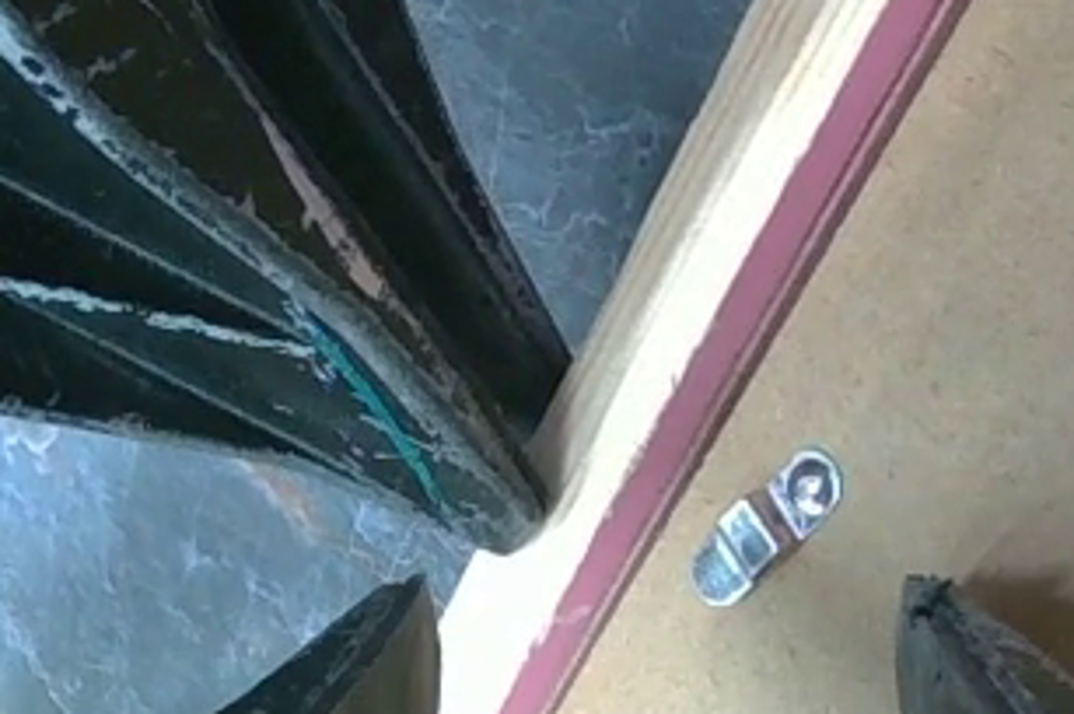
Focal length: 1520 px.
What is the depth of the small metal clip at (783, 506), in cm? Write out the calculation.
Physical size: about 2.1 cm
Endpoints: (697, 587), (831, 463)
Apparent size = sqrt((831 - 697)^2 + (587 - 463)^2) = 183 px
Depth = focal length * physical size / apparent size = 1520 * 2.1 / 183 = 17.4 cm
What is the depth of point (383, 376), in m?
0.16
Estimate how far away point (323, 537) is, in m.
0.25
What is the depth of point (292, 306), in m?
0.16
